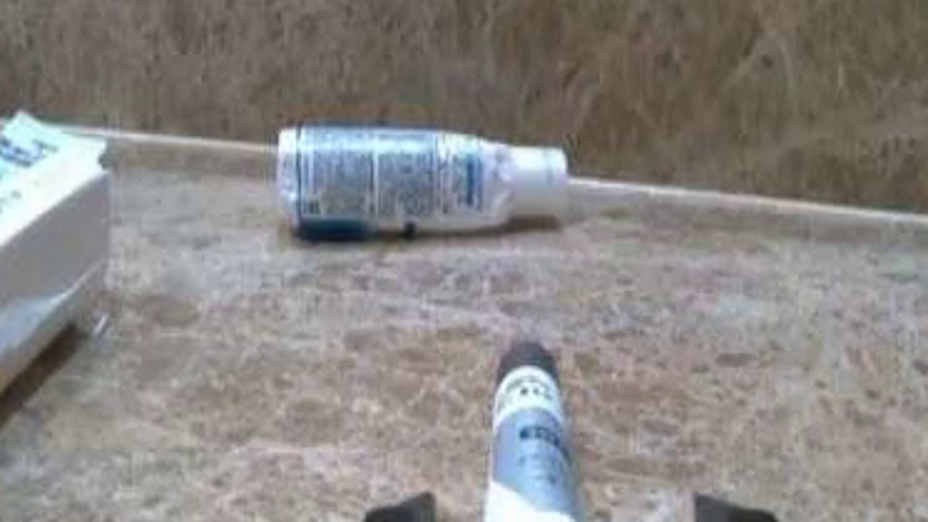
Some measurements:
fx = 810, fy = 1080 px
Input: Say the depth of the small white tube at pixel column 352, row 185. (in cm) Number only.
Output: 38.6
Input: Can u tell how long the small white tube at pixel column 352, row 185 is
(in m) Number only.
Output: 0.141
